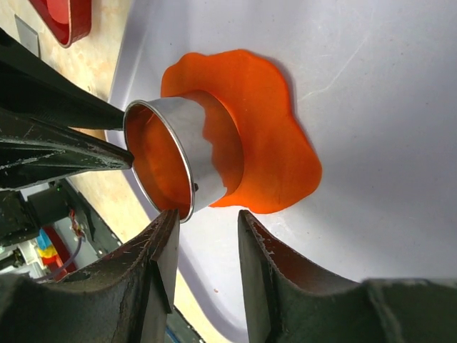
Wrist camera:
the cutter @ (212, 143) distance from viewpoint: 14.9 centimeters.
